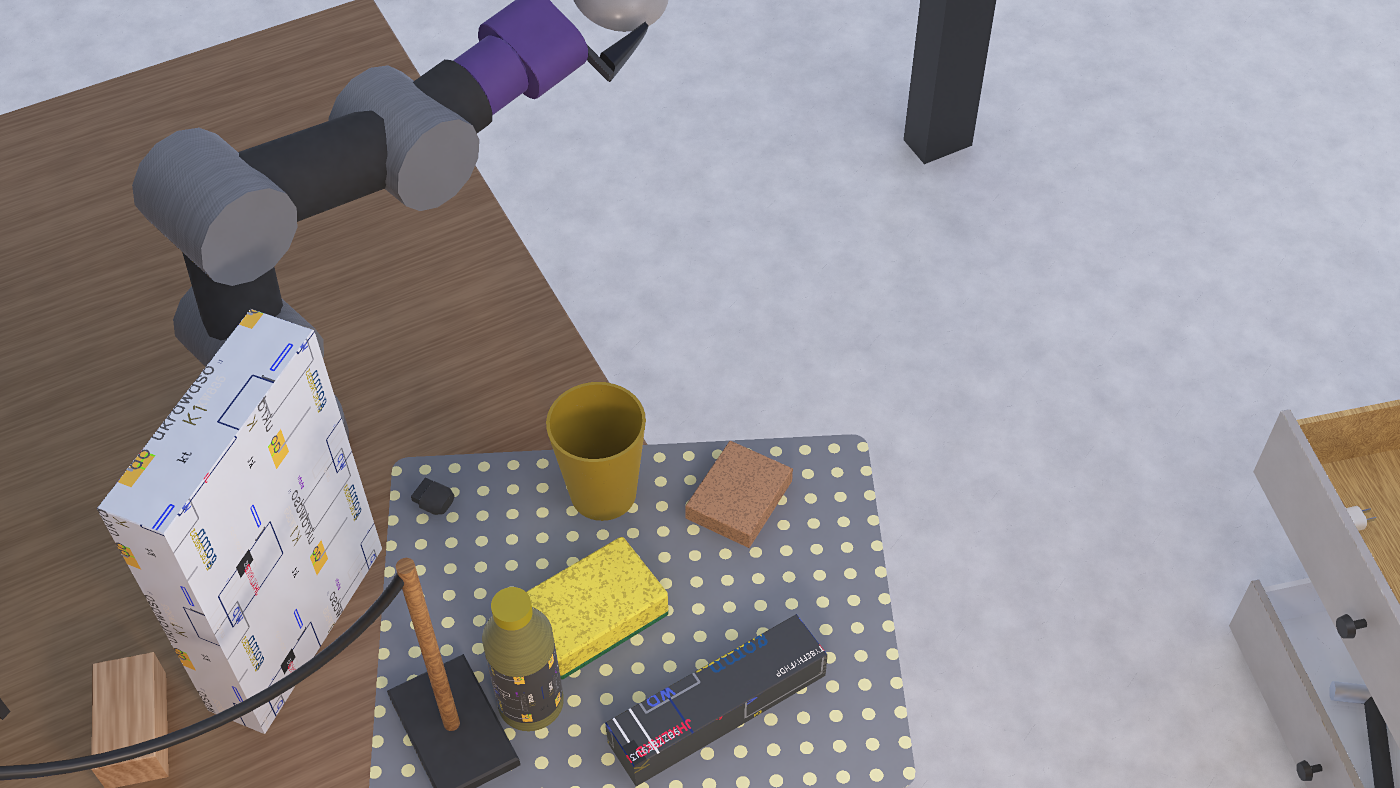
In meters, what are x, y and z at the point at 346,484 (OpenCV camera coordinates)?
(-0.288, 0.074, 1.330)

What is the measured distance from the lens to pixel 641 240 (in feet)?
9.389

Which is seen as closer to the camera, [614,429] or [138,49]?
[614,429]

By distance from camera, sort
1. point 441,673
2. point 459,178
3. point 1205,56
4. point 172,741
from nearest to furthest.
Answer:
1. point 172,741
2. point 441,673
3. point 459,178
4. point 1205,56

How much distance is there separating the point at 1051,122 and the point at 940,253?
401 millimetres

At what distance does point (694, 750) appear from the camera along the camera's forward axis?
131.3 cm

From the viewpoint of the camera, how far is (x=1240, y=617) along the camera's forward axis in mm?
2329

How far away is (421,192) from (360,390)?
0.880 feet

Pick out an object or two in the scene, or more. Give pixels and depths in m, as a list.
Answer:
- sponge [599, 604]: 1.361 m
- bottle [522, 662]: 1.242 m

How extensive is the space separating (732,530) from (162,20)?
7.486 ft

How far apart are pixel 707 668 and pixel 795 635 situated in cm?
7.8

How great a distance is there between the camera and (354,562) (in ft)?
4.566

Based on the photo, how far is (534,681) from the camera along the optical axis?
126.7 centimetres

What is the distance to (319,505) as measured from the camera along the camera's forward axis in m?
1.295

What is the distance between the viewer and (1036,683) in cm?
233.2

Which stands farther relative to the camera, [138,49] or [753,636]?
[138,49]

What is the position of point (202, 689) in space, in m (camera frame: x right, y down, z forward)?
(-0.398, 0.237, 1.308)

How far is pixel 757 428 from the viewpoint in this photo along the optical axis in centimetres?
261.1
